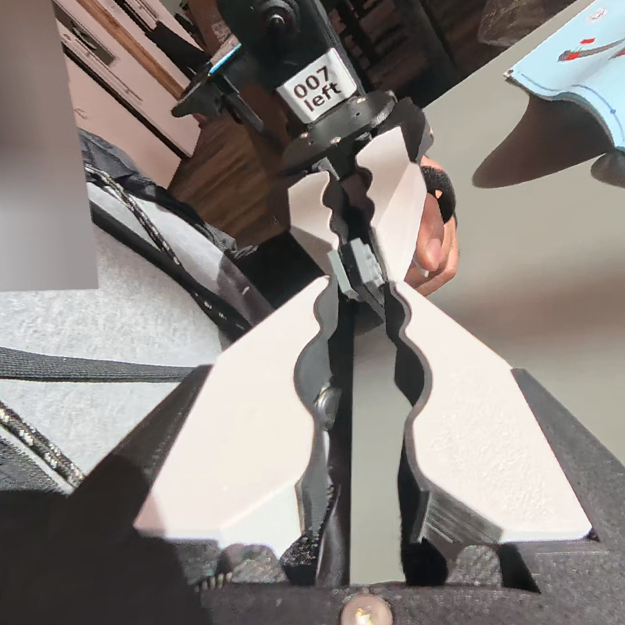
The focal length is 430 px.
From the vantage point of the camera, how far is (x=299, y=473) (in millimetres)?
72

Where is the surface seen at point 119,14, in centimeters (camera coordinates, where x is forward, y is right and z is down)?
(529.4, -209.7, -333.6)

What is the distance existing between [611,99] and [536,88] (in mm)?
113

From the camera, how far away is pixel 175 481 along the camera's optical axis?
2.86 inches

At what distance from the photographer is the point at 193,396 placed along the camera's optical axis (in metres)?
0.090

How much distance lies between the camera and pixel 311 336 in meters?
0.106

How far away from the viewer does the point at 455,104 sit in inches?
16.80

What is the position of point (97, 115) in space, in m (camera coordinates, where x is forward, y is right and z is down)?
(4.759, -2.108, -1.976)

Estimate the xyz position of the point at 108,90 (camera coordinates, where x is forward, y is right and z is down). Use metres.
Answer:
(5.033, -2.118, -2.363)

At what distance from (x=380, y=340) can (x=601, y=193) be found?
0.172 metres

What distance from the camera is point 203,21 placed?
7.521ft

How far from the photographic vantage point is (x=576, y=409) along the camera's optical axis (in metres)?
0.191

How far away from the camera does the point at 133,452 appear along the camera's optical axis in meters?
0.079

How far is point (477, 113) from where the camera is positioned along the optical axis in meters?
0.390
